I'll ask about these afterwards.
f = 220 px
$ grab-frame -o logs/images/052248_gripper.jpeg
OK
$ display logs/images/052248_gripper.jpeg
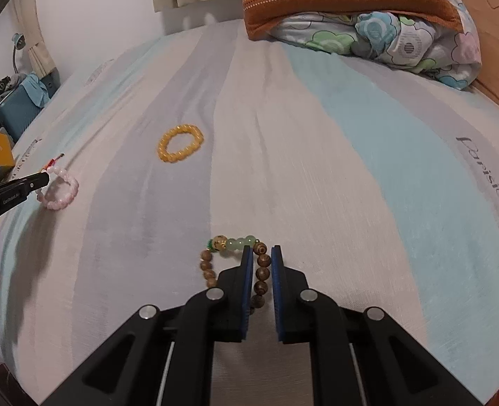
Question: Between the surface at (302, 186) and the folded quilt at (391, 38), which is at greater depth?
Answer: The folded quilt at (391, 38) is farther.

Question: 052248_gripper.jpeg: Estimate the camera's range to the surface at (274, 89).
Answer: Somewhere near 319 millimetres.

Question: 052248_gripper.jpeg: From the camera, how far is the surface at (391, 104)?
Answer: Approximately 267 millimetres.

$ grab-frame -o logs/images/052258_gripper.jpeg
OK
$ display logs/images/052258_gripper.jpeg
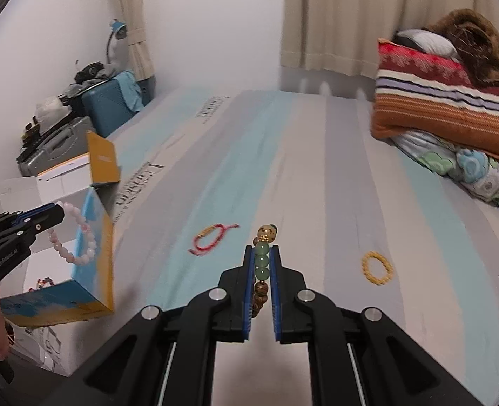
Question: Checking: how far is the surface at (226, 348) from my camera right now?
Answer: Looks like 260 millimetres.

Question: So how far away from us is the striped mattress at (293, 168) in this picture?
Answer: The depth is 585 millimetres.

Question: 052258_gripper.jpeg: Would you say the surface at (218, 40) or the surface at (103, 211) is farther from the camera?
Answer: The surface at (218, 40) is the more distant one.

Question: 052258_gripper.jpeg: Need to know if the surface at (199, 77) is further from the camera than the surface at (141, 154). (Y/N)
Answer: Y

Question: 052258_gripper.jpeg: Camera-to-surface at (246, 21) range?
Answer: The camera is 825 millimetres from the surface at (246, 21).

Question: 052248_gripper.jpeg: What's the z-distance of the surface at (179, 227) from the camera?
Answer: 175 millimetres, roughly.

